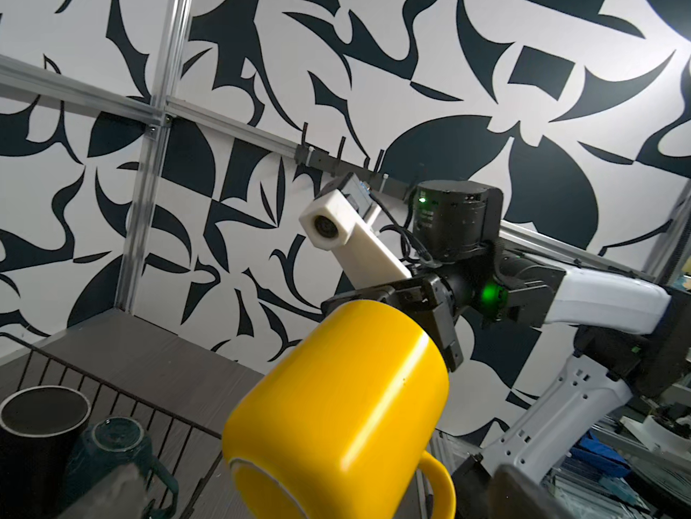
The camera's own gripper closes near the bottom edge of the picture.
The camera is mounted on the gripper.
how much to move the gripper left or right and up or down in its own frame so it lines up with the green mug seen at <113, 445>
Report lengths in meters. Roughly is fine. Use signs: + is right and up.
-0.19, -0.20
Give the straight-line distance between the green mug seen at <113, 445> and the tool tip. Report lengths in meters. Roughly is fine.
0.33
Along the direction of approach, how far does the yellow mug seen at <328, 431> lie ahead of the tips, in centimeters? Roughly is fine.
4
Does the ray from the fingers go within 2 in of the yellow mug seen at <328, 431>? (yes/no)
Yes.
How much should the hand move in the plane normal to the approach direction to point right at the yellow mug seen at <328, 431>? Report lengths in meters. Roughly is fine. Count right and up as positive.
0.01, -0.02
